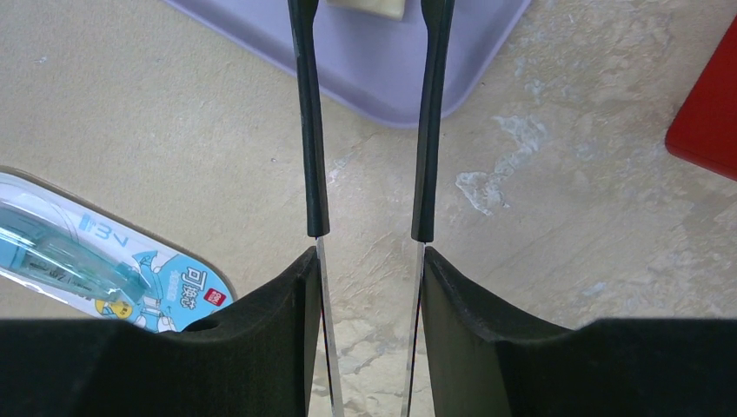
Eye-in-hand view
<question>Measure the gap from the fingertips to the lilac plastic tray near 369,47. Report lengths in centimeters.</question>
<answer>9.9</answer>
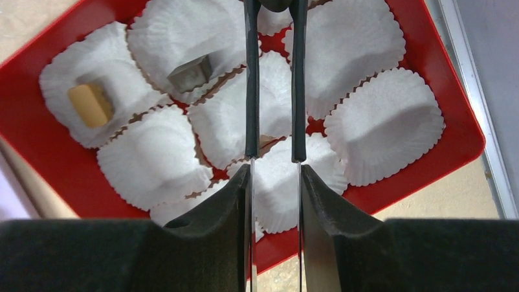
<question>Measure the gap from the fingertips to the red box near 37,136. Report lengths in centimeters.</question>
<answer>16.6</answer>
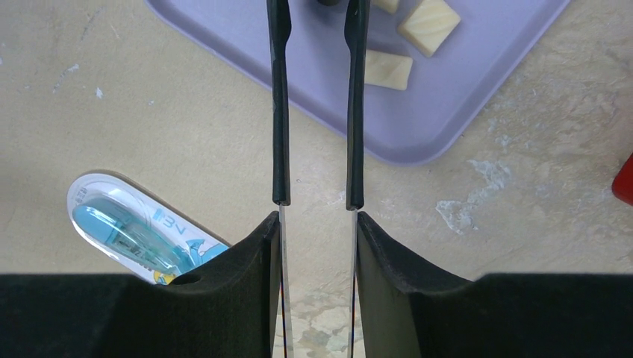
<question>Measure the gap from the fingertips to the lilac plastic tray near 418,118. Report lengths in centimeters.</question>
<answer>10.5</answer>
